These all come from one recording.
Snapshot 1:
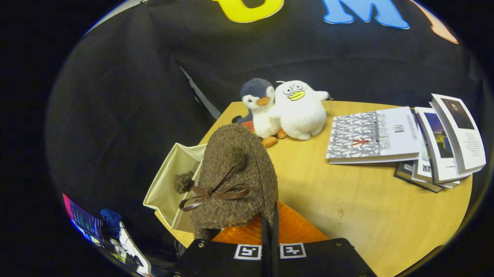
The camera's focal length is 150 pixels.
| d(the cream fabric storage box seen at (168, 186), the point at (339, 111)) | 0.67m |
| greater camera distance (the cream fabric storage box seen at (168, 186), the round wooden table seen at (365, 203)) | the cream fabric storage box |
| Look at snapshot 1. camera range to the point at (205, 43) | 0.68m |
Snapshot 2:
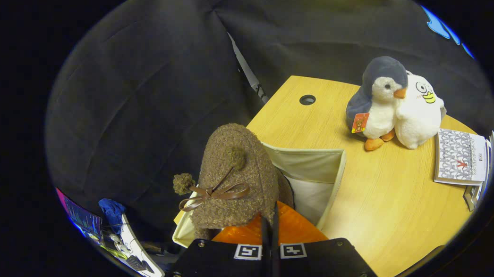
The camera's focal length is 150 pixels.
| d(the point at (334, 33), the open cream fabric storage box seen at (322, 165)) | 0.55m |
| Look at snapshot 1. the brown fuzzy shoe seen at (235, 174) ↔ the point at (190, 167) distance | 0.45m |
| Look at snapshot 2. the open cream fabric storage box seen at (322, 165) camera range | 0.21m |
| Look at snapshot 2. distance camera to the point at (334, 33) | 0.37m |
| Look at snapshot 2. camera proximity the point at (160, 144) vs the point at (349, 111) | the point at (349, 111) |
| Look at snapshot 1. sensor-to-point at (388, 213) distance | 0.20m |
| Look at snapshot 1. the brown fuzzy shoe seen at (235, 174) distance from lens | 0.13m |
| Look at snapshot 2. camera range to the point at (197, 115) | 0.78m |
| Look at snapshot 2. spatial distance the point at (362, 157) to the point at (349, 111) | 0.14m |
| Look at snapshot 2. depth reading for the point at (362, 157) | 0.29m |
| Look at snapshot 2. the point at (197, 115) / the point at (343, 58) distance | 0.73m |
